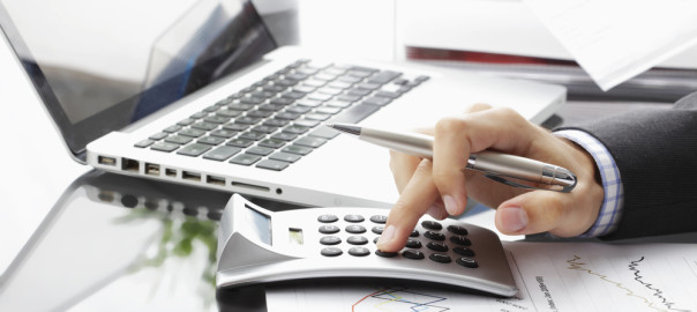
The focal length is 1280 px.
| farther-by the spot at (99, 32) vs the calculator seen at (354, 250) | 281 millimetres |
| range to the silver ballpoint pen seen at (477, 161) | 722 millimetres |
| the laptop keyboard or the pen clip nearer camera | The pen clip |
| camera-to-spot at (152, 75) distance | 1004 millimetres |
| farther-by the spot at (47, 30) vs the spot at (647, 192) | 142 millimetres |
